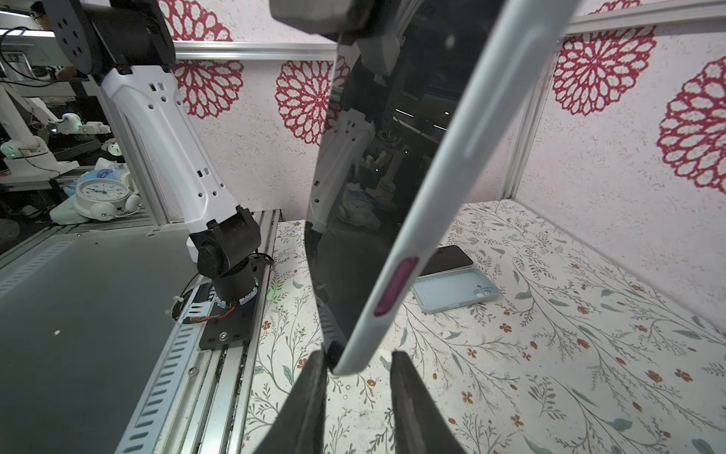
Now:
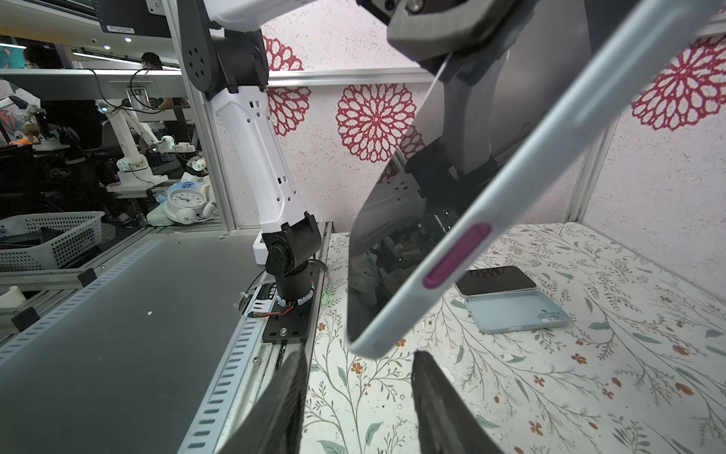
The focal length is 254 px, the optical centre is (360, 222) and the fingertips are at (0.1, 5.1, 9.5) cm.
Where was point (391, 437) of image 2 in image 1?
[336, 430]
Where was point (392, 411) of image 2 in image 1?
[338, 403]
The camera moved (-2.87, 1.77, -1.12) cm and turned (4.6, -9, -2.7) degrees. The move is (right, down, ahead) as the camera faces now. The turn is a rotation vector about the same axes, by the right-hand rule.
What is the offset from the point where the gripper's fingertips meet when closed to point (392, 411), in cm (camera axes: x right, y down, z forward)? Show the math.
Match in image 1: (338, 403)
Lens distortion: small
Without the rotation = (338, 403) rotated by (-4.6, 9, 2.7) degrees = (368, 434)
Disparity in x = 368 - 392 = -24 px
Pixels from centre = 368 - 360 = 8 px
Depth = (focal length * move right - pixels from centre * move ahead) / disparity = (254 * (-2.87) - 8 * (-1.12)) / (-24) = (-728.98 - (-8.96)) / (-24) = -720.02 / (-24) = 30.0 cm
Right of the camera ~ 3.9 cm
Down from the camera ~ 20.9 cm
Offset = (right, down, depth) - fingertips = (3.9, 20.9, 30.0) - (0.1, 5.1, 9.5) = (3.8, 15.8, 20.5) cm
Is that point where the fingertips would close? no
